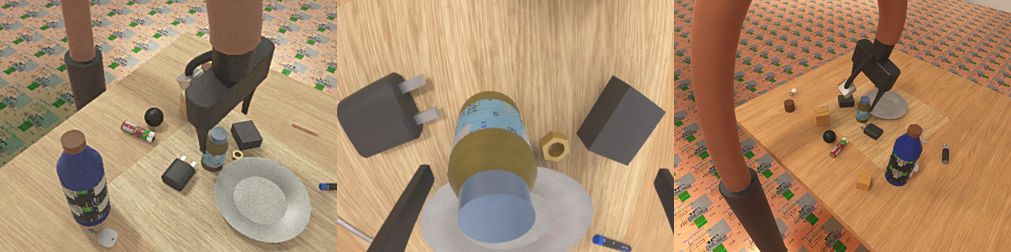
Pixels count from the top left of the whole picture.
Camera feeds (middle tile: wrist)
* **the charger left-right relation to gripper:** left
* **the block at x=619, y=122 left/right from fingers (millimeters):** 50 right
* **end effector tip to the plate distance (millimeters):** 173
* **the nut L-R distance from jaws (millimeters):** 8 right
